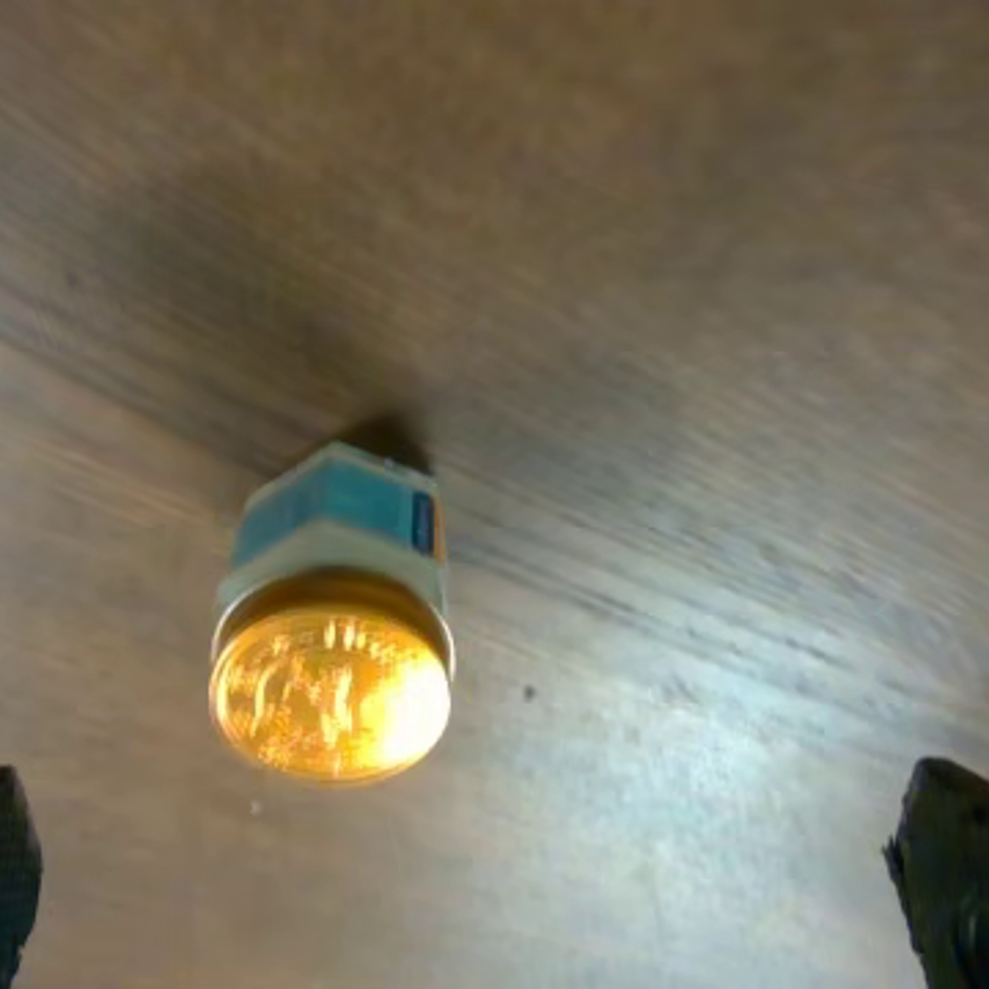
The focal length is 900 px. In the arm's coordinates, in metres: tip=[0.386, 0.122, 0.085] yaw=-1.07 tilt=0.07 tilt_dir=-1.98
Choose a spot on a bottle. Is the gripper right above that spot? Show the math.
Bottle: at (336, 646)
Where the gripper would land: (451, 427)
Error right in the image ≈ -0.018 m
Error up in the image ≈ -0.015 m
Image right, in the arm's axes = (cos(yaw), sin(yaw)) = (cos(-1.07), sin(-1.07)) = (0.480, -0.877)
Image up, in the arm's axes = (-sin(yaw), cos(yaw)) = (0.877, 0.480)
Move = error right · image right + error up · image up = -0.018 · (0.480, -0.877) + (-0.015) · (0.877, 0.480) = (-0.022, 0.009) m
Target = tip + move = (0.386, 0.122) + (-0.022, 0.009) = (0.364, 0.131) m
Distance to move = √((-0.022)² + 0.009²) = 0.024 m
Lined up (within 0.02 m)? 0.024 ≥ 0.02, so no
